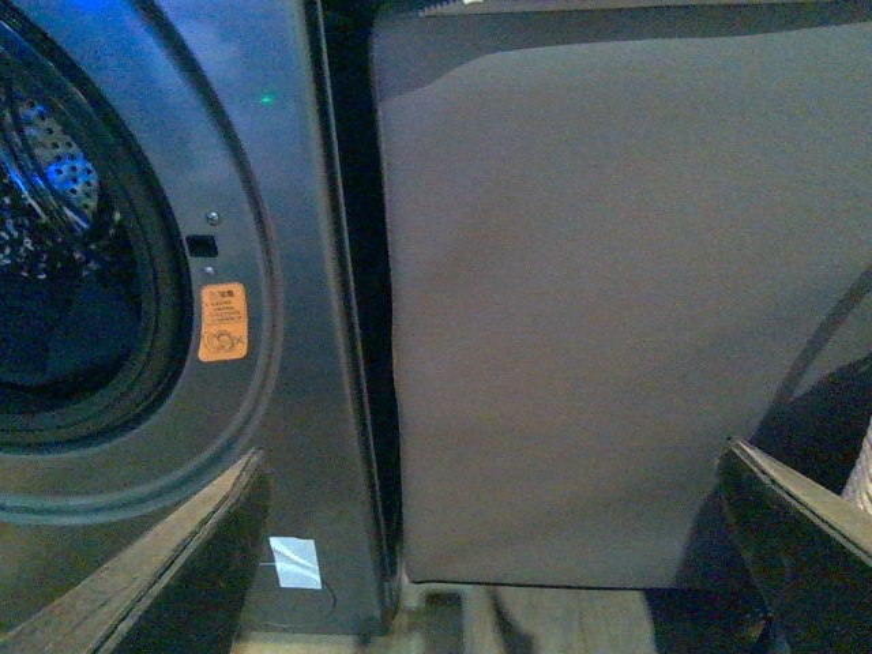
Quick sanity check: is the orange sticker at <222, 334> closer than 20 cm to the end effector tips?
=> No.
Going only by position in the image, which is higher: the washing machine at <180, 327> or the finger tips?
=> The washing machine at <180, 327>.
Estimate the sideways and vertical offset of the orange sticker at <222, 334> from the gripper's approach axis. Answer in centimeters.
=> Left by 14.8 cm, down by 10.8 cm.
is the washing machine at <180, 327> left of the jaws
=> Yes.
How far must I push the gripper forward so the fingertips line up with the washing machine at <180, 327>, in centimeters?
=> 24.0 cm.
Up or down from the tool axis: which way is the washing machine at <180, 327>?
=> Down.
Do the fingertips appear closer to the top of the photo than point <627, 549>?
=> Yes.
